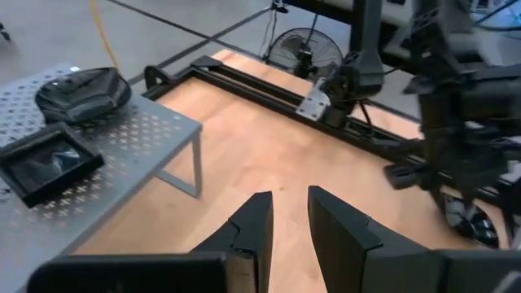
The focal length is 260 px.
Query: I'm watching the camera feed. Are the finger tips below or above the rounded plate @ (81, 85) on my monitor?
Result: The finger tips appear below the rounded plate @ (81, 85) in the photo.
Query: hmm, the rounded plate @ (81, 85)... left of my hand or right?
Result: Hmm, left.
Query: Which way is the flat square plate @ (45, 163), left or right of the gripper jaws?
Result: Left, no doubt.
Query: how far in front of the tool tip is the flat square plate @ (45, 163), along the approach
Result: The flat square plate @ (45, 163) is 11.2 cm ahead.
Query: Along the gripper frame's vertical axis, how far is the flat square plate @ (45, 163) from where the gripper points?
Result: The up/down offset of the flat square plate @ (45, 163) from the tool axis, in the gripper's frame, is 3.4 cm down.
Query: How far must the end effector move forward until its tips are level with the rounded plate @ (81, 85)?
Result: About 20.2 cm along the axis.
